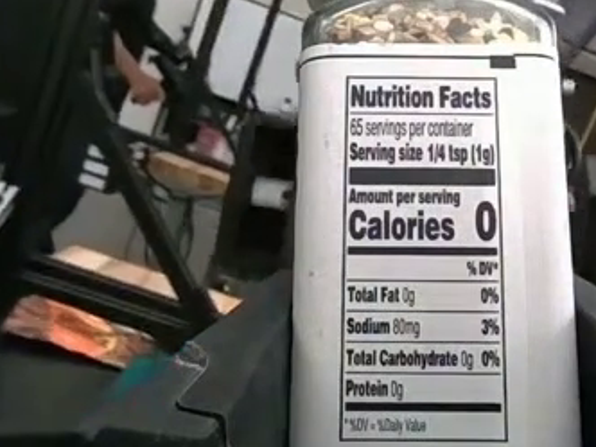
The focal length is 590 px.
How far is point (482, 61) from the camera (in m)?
0.090
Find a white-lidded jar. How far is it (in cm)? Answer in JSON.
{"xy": [435, 444], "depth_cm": 7.9}
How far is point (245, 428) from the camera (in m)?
0.070
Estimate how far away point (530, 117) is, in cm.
8.8
